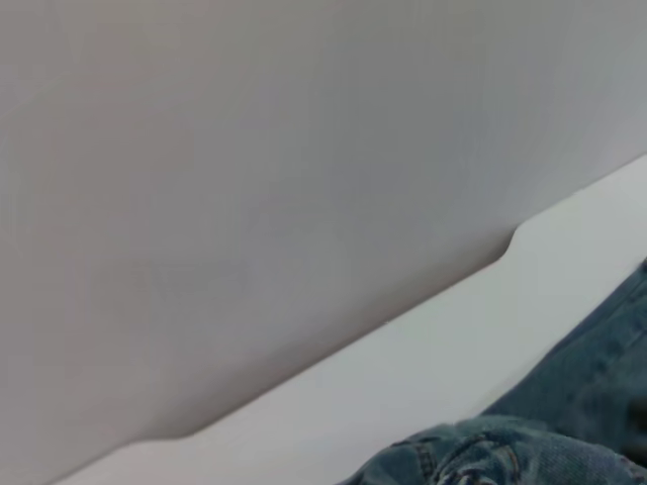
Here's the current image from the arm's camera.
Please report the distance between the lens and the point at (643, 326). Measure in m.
0.48m
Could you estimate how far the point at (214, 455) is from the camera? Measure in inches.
18in
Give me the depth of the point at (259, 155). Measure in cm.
39cm
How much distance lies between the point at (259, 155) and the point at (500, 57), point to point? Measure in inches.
8in
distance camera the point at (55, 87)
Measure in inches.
12in
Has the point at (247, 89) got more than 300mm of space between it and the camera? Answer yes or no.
Yes
